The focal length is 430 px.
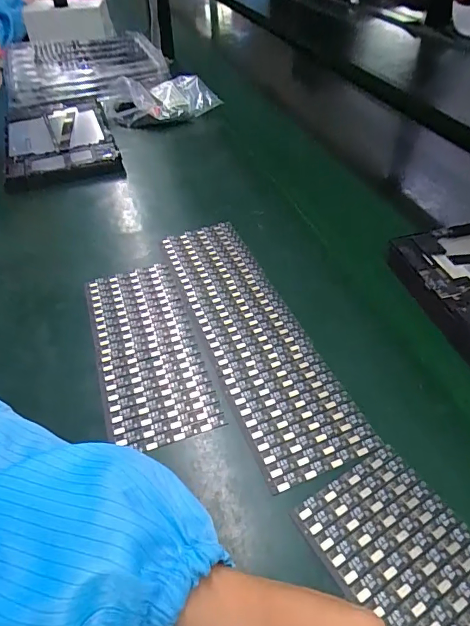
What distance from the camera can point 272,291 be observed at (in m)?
0.40

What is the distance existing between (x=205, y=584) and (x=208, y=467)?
11.4 cm

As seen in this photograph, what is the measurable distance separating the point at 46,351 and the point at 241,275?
187 millimetres

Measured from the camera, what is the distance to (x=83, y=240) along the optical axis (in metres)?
0.49

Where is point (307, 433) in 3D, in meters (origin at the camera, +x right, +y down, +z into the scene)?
(0.051, 0.085, 0.303)

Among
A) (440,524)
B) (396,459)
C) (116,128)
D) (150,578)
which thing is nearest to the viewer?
(150,578)

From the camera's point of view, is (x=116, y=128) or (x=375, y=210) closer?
(x=116, y=128)

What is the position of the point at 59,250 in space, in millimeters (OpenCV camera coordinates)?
(-200, -72, 495)

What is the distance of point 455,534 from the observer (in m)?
0.26

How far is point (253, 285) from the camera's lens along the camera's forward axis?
41.2cm

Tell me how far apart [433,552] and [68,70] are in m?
0.94

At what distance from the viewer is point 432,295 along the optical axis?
37.3cm

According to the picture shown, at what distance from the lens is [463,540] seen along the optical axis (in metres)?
0.25

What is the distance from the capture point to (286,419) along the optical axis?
0.31 meters

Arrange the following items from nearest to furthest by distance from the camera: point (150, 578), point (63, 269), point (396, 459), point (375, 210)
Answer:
point (150, 578), point (396, 459), point (63, 269), point (375, 210)

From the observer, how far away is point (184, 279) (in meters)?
0.42

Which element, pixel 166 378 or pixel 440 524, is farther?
pixel 166 378

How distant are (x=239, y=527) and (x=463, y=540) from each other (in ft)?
0.43

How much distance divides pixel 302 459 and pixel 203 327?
14.1 cm

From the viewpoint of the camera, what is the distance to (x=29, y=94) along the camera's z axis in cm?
72.4

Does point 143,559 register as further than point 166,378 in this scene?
No

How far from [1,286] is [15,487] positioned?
30.1 centimetres

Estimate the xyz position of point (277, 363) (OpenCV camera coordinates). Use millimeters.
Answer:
(34, 40, 345)
